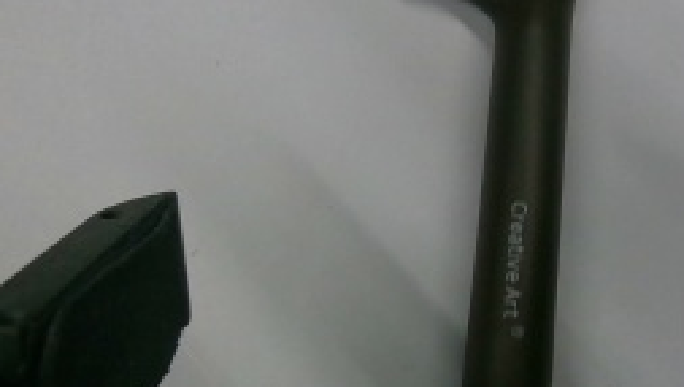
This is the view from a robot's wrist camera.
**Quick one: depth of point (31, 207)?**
15.7 centimeters

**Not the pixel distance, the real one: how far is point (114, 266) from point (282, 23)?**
10.4 centimeters

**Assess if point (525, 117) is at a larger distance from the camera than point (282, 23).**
nope

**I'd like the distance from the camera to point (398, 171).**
14.8 centimeters

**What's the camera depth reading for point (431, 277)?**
14.2 centimeters

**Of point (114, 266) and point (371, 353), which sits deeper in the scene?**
point (371, 353)

